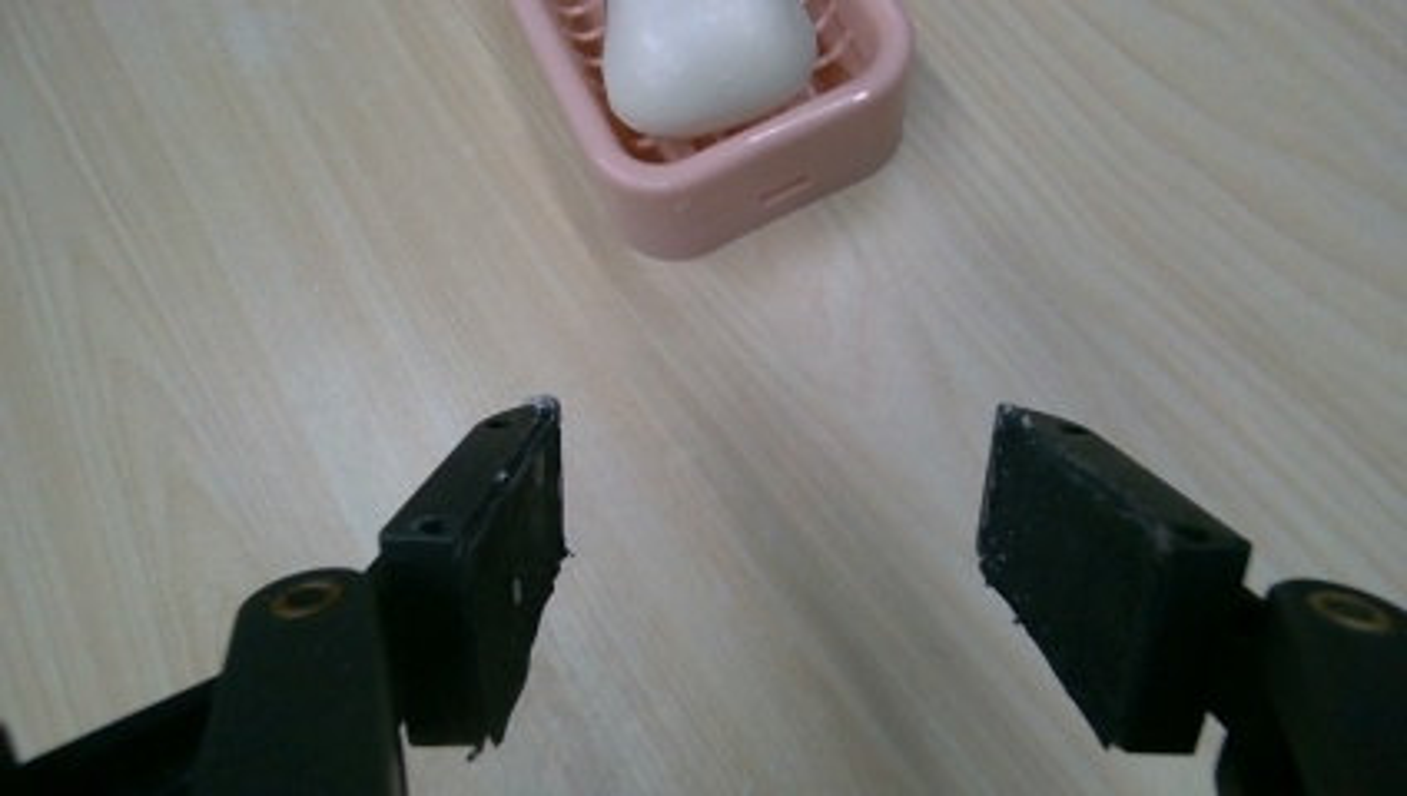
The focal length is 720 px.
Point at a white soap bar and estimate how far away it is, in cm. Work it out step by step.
Pixel: (705, 58)
Endpoints: (605, 69), (811, 69)
Size in the image = 811 - 605 = 206 px
Actual size ≈ 4.8 cm
Depth = focal length · actual size / size in the image = 720 · 4.8 / 206 = 16.8 cm
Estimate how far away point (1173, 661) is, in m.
0.068
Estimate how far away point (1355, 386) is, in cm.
17.2
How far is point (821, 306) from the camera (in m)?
0.190
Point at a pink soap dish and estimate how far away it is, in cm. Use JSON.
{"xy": [691, 190], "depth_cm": 17.1}
